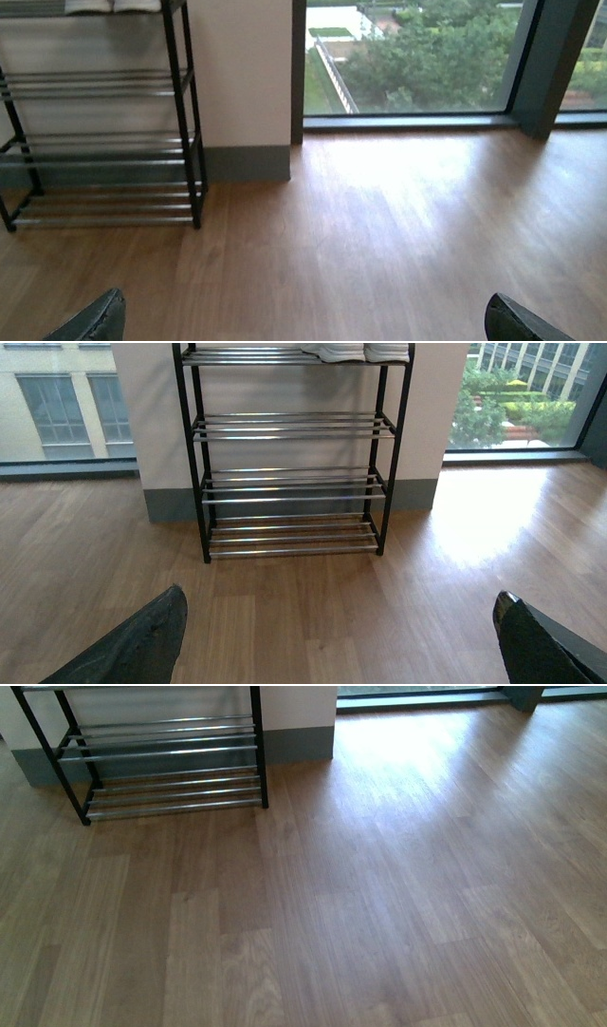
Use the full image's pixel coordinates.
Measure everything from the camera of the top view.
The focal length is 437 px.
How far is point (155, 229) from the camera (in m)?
1.030
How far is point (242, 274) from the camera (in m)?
0.892
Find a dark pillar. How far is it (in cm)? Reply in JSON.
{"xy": [561, 26], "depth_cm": 128.9}
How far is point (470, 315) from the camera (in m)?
0.798
